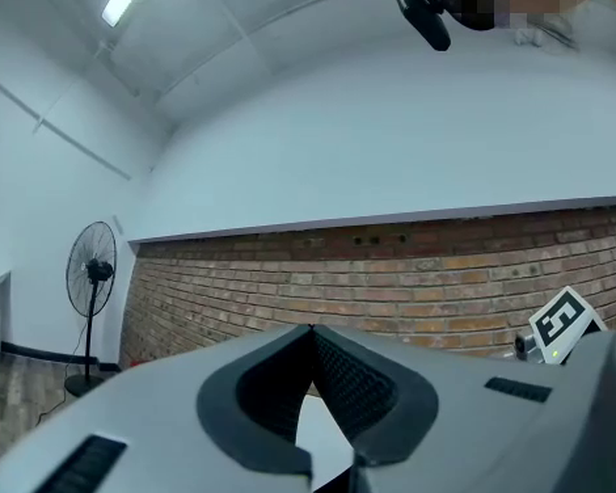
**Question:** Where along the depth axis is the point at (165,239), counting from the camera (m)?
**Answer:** 1.50 m.

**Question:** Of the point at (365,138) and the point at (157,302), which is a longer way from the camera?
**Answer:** The point at (157,302).

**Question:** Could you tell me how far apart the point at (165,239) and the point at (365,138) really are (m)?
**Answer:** 1.70 m.

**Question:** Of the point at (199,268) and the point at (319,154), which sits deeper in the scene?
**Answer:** The point at (199,268).

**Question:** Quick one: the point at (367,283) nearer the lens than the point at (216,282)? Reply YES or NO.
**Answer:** YES.

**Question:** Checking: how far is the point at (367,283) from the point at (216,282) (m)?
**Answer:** 0.94 m.

